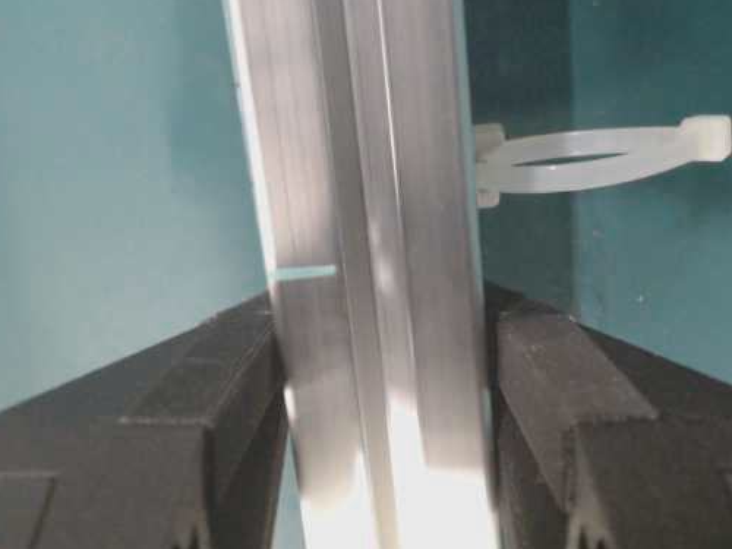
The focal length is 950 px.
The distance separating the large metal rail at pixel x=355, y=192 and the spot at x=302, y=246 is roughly 1 centimetre.
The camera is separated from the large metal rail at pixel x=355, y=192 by 12 centimetres.
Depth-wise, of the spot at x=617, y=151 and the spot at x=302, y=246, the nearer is the spot at x=302, y=246.
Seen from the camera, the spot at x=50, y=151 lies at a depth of 18 centimetres.
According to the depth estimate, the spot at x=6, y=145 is 18 centimetres from the camera.
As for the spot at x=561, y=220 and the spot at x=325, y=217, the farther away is the spot at x=561, y=220.
